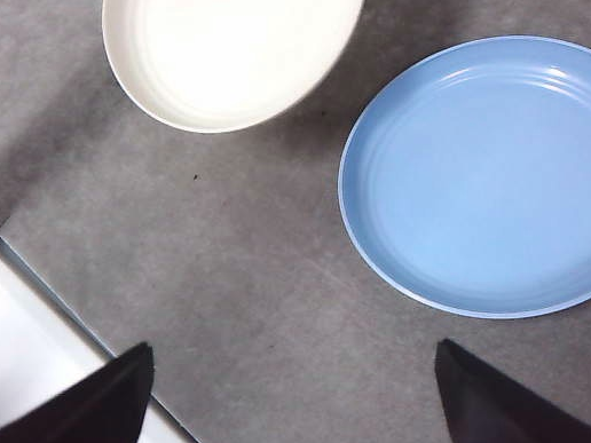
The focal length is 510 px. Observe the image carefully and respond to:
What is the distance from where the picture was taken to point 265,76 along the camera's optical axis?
1.165ft

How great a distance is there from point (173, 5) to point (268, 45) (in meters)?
0.089

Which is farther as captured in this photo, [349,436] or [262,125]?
[262,125]

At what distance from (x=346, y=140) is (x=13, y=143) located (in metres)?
0.367

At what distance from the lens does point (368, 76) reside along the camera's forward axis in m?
0.419

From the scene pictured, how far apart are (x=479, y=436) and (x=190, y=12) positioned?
1.217ft

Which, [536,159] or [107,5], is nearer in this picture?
[536,159]

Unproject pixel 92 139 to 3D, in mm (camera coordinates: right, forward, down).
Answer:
(-198, 508, -80)

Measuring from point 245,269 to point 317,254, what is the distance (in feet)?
0.189

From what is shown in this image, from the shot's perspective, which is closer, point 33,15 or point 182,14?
point 182,14

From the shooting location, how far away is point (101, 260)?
0.443 metres

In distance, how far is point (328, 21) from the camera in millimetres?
336

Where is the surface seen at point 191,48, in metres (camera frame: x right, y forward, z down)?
(-0.076, 0.384, -0.127)

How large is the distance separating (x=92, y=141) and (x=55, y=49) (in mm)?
157

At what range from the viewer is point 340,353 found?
0.340 meters

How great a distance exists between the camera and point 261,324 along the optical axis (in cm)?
36.8

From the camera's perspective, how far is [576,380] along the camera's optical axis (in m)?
0.288

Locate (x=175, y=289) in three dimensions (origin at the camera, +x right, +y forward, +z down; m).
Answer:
(-0.094, 0.405, 0.053)

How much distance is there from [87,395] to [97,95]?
493mm

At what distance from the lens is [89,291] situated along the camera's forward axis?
434 millimetres

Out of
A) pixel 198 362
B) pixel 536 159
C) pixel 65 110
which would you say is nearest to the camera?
pixel 536 159

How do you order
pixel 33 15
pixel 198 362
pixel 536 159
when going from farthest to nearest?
pixel 33 15, pixel 198 362, pixel 536 159

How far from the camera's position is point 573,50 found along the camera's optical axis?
0.344m
